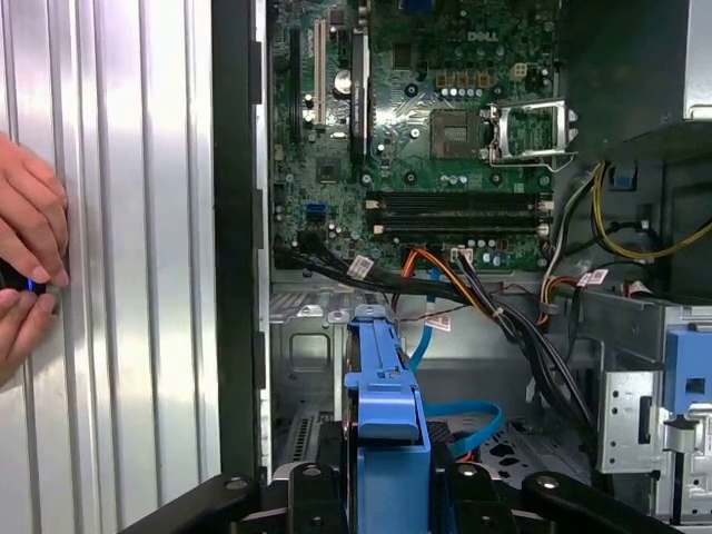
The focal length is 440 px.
Taking the disk near (x=384, y=389) as the reference, the spot at pixel (x=285, y=215) is farther away by 23.8 centimeters.
Weighing the spot at pixel (x=593, y=227) against the spot at pixel (x=255, y=384) for camera distance, the nearer is the spot at pixel (x=255, y=384).
Along the camera's viewing axis, the spot at pixel (x=515, y=500) is 11.1 centimeters out.
From where the picture was taken, the spot at pixel (x=686, y=353) is about 24.4 centimeters away.
